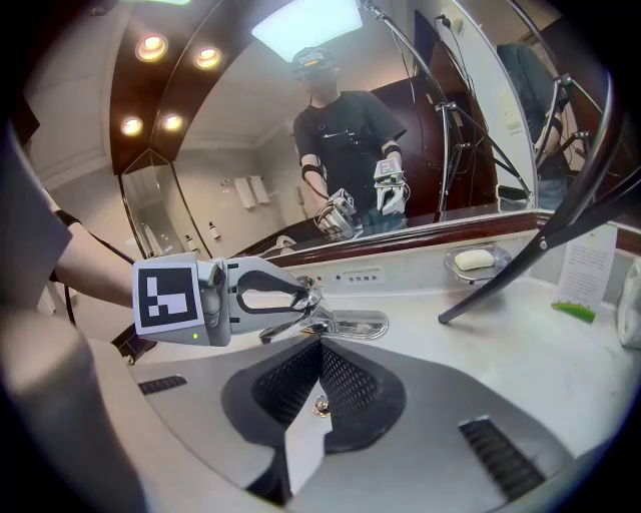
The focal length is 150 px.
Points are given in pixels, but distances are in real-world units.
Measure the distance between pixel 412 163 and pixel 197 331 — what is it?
994 mm

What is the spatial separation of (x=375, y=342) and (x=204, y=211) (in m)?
1.65

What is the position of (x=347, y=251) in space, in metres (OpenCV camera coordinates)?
(0.051, -0.014, 0.303)

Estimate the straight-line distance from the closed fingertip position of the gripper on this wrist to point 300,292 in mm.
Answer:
115

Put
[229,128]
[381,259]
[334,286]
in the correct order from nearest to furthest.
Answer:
1. [381,259]
2. [334,286]
3. [229,128]

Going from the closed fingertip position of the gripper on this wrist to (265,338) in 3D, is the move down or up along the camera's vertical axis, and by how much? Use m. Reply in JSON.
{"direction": "down", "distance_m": 0.056}

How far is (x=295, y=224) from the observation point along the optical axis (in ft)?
6.62

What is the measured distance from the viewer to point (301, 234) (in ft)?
6.74

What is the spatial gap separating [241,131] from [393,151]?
1808mm

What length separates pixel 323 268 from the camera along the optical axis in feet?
1.16

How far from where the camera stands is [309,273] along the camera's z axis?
1.251 ft

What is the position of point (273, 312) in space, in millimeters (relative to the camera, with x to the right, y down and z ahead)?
(-61, 68, 181)

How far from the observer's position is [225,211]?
1366mm

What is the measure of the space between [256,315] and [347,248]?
0.676 ft

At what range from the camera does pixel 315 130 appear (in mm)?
659

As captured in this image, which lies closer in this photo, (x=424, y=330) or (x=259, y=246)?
(x=424, y=330)

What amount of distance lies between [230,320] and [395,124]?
35.81 inches

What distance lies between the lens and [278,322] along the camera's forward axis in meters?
0.18

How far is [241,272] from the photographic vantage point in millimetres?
177

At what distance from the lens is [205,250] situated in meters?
1.20

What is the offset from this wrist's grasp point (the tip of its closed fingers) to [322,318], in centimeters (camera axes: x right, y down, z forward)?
(0.8, 5.8, 16.5)

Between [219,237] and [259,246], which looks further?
[259,246]

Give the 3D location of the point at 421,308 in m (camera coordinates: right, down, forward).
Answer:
(0.182, 0.090, 0.242)

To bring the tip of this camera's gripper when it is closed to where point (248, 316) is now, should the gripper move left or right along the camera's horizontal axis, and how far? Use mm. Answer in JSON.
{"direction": "left", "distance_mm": 79}

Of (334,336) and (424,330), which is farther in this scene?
(334,336)

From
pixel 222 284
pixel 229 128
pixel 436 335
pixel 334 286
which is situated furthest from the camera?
pixel 229 128

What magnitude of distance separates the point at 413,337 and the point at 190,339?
0.930 ft
